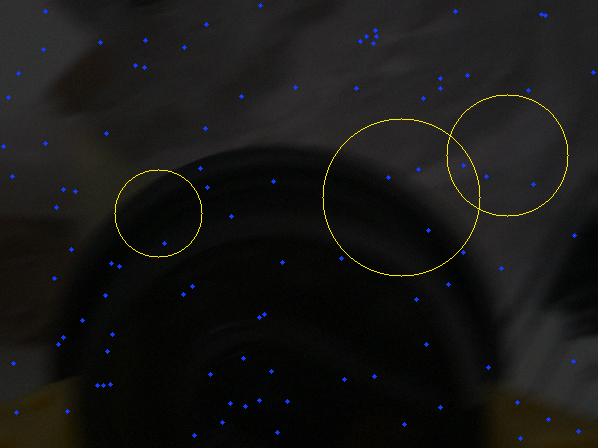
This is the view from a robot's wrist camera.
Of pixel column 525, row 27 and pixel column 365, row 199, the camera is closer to pixel column 365, row 199.
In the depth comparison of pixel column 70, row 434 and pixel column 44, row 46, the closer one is pixel column 70, row 434.
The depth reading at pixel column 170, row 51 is 19 inches.
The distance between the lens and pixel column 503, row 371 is 4 inches.
